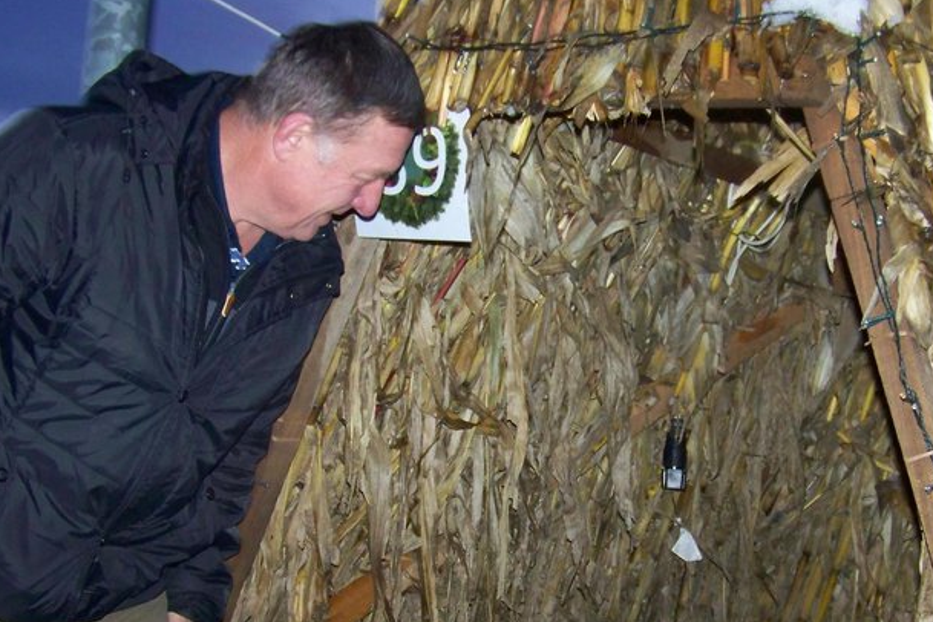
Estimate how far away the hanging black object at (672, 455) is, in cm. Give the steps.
Endpoints: (674, 418), (674, 492)
Actual span ≈ 26.7 cm
Span in pixels = 492 − 418 = 74 px
Focal length ≈ 1090 px
Distance = focal length × actual span ÷ span in pixels = 1090 × 26.7 ÷ 74 = 393.3 cm
